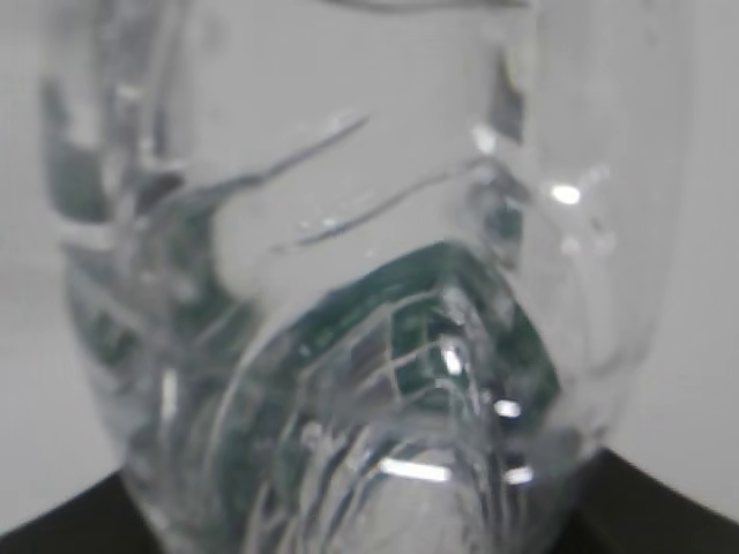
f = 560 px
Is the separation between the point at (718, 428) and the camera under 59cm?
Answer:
Yes.
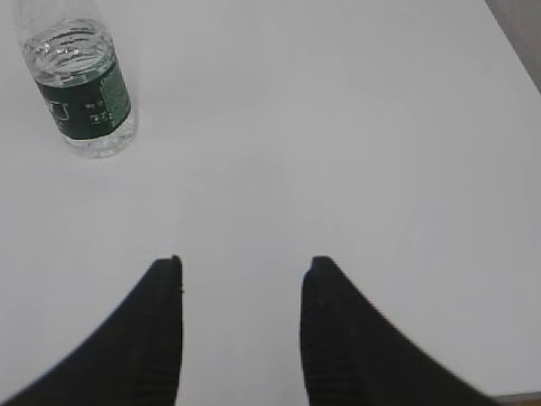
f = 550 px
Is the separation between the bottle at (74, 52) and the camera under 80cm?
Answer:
Yes.
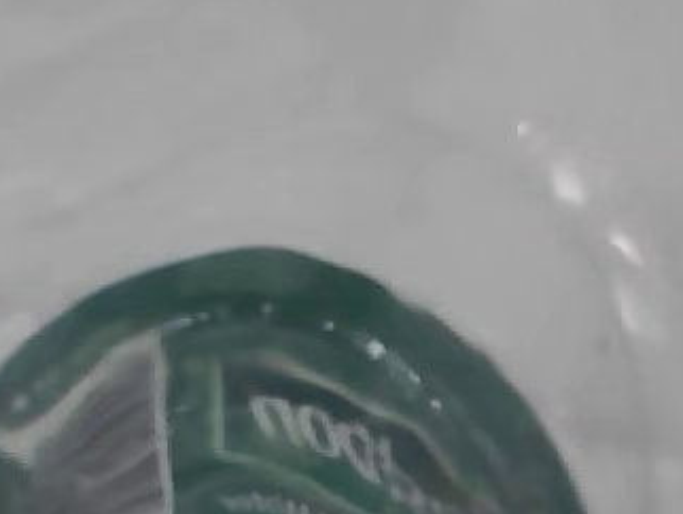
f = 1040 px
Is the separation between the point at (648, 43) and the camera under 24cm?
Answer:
No.
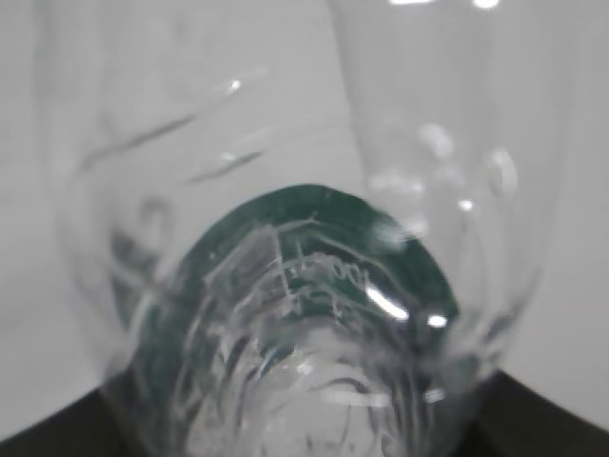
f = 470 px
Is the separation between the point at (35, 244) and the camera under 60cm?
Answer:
Yes.
